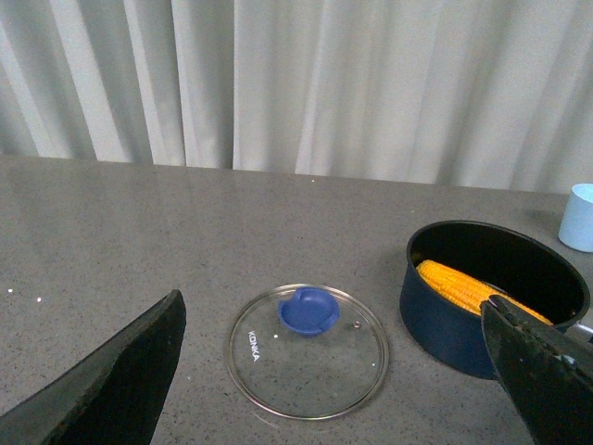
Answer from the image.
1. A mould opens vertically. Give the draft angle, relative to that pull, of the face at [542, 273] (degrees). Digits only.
3
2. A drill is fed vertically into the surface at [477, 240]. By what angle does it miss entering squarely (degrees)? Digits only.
88
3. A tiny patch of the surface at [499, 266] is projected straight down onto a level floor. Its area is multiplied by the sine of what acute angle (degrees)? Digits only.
2
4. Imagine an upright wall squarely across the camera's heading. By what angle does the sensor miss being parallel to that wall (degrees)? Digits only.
31
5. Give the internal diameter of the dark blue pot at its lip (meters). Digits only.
0.15
